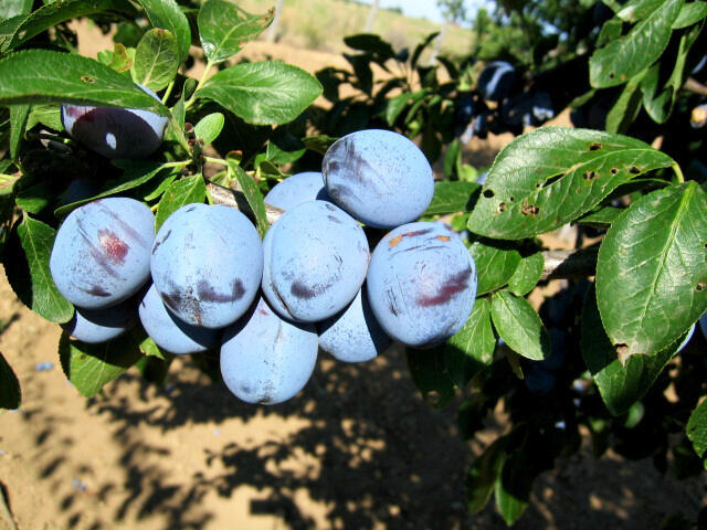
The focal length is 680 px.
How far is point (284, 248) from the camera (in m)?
0.250
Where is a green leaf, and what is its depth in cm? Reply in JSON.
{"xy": [557, 180], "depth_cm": 27.6}
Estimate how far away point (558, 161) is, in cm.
27.5
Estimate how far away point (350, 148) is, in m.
0.264
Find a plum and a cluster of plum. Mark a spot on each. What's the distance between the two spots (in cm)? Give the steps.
Plum: pixel (421, 284), depth ≈ 25.1 cm
Cluster of plum: pixel (278, 269), depth ≈ 25.1 cm
Difference across the image ≈ 5.3 cm
Depth difference = 25.1 − 25.1 = 0.0 cm
Total distance = √(difference across the image² + depth difference²) = √(5.3² + 0.0²) = 5.3 cm
